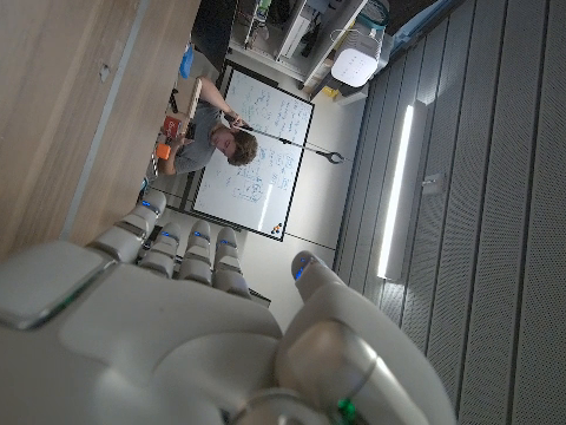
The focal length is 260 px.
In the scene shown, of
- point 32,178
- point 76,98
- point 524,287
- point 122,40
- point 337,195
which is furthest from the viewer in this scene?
point 337,195

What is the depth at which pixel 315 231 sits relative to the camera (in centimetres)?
265.2

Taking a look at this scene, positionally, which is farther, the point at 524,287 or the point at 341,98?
the point at 341,98

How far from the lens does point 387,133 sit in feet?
8.32

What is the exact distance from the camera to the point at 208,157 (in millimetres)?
1735

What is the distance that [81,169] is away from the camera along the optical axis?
234 mm

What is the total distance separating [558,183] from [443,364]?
95.1cm

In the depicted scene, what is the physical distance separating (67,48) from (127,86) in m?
0.13

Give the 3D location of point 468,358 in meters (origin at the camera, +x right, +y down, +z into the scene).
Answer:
(0.903, 0.670, 1.420)

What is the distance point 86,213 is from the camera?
27.2 cm

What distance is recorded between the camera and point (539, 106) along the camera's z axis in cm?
148.3

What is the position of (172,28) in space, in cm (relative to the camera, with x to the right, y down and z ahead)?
(-18.3, -27.8, 41.3)

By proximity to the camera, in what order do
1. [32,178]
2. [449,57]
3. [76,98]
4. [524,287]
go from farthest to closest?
1. [449,57]
2. [524,287]
3. [76,98]
4. [32,178]

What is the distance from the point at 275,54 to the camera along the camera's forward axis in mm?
2454

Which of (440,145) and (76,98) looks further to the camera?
(440,145)

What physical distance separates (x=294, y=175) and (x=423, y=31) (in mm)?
1568

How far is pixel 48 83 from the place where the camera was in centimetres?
15.8

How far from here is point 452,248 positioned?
1668 millimetres

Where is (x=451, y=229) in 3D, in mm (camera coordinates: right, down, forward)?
(981, 97, 1710)

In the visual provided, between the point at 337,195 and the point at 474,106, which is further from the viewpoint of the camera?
the point at 337,195

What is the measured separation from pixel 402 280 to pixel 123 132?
196.1cm

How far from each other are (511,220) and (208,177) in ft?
6.01

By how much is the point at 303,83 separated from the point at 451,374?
239.2 centimetres
